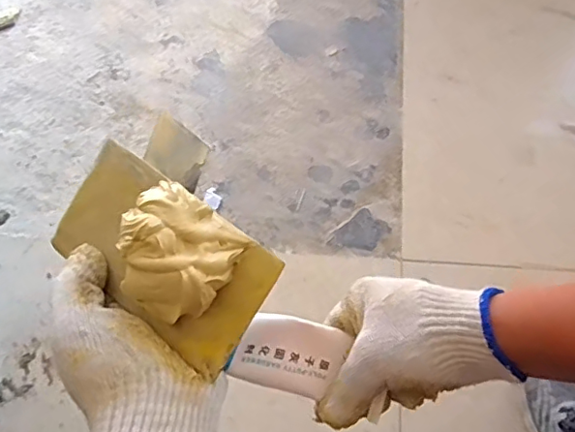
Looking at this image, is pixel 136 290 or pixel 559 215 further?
pixel 559 215

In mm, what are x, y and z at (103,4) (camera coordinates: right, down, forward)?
(-446, -519, 1313)

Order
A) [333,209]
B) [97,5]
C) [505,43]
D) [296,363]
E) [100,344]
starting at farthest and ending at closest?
[97,5] → [505,43] → [333,209] → [296,363] → [100,344]

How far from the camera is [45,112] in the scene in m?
1.179

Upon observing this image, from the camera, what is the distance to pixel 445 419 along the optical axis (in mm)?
798

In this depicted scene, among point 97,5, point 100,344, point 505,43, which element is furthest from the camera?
point 97,5

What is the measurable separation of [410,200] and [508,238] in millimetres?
183

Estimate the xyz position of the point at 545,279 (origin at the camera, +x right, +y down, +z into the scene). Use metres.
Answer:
(0.413, 0.099, 0.854)

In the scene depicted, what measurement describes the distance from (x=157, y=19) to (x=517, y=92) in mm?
845

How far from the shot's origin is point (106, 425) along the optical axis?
1.037 feet

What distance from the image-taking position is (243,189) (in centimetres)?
102.9

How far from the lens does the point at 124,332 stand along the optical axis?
1.099 feet

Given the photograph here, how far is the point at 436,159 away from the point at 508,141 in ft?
0.516

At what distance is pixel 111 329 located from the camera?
334mm

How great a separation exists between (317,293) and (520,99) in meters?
0.603

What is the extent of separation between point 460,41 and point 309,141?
0.470m

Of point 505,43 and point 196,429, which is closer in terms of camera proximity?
point 196,429

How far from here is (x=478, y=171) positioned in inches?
40.53

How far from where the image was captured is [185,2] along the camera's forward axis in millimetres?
1302

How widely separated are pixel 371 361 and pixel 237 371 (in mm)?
92

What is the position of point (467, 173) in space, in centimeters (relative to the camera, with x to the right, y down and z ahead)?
(34.8, -8.3, 102.1)

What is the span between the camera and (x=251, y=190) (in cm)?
102.5

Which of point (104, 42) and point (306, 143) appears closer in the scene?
point (306, 143)
